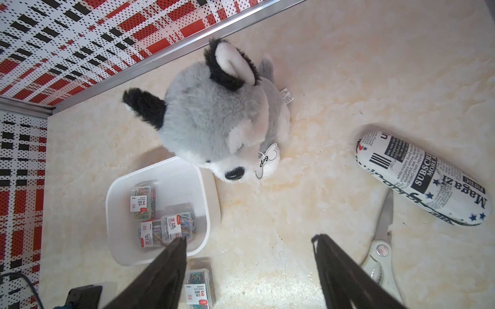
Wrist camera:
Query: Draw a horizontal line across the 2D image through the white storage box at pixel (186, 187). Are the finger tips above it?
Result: Nope.
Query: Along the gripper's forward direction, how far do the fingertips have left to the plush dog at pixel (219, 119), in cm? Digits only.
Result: 7.3
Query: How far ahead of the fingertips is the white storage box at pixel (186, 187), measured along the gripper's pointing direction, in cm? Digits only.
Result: 24.9
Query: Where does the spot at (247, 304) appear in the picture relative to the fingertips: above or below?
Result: Below.
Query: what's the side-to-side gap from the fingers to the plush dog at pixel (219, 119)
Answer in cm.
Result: 2.6 left
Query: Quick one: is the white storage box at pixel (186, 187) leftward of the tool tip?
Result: Yep.
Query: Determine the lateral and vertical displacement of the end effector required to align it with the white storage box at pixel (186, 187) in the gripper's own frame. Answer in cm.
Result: 14.3 left, then 15.1 down
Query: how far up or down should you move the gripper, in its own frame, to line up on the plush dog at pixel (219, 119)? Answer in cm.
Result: 4.7 up
